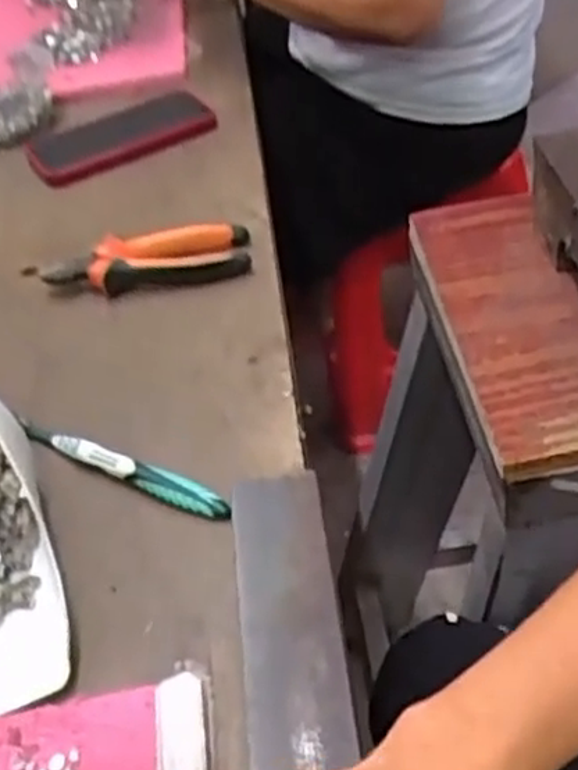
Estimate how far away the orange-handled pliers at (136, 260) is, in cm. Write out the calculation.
Edge pixels: (21, 274), (250, 240)
Real size across the view ≈ 17.3 cm
Size in the image = √((250 - 21)² + (274 - 240)²) = 232 px
Focal length ≈ 920 px
Depth = focal length × real size / size in the image = 920 × 17.3 / 232 = 68.6 cm
